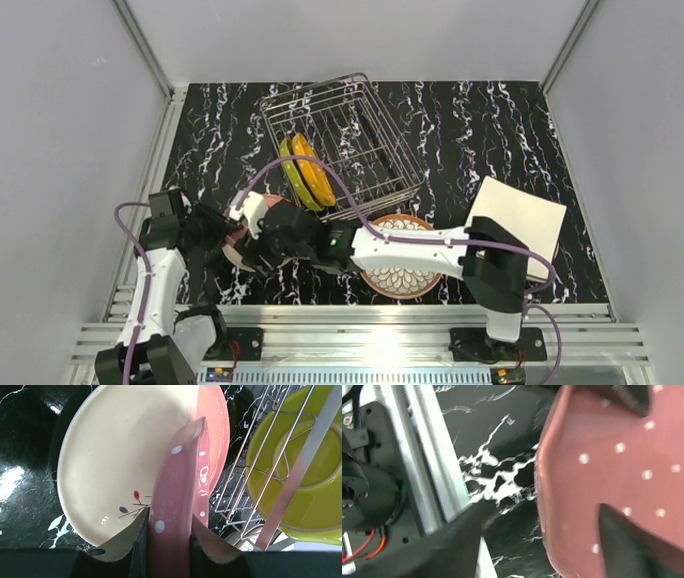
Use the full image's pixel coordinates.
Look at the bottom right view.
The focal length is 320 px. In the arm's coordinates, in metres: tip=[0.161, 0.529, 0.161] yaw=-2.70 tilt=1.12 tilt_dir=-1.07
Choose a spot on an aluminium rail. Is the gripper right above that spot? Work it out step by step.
Aluminium rail: at (404, 395)
Where the gripper would land: (541, 512)
Error right in the picture ~ -0.167 m
Error up in the picture ~ 0.148 m
Picture right, in the arm's axes = (cos(yaw), sin(yaw)) = (cos(-2.70), sin(-2.70)) = (-0.904, -0.427)
Picture up, in the arm's axes = (-sin(yaw), cos(yaw)) = (0.427, -0.904)
Move = error right * picture right + error up * picture up = -0.167 * (-0.904, -0.427) + 0.148 * (0.427, -0.904) = (0.214, -0.062) m
Target = tip + move = (0.161, 0.529) + (0.214, -0.062) = (0.375, 0.467) m
Length of the move = sqrt(0.214**2 + (-0.062)**2) = 0.223 m
Lined up (within 0.02 m)? 0.223 >= 0.02, so no
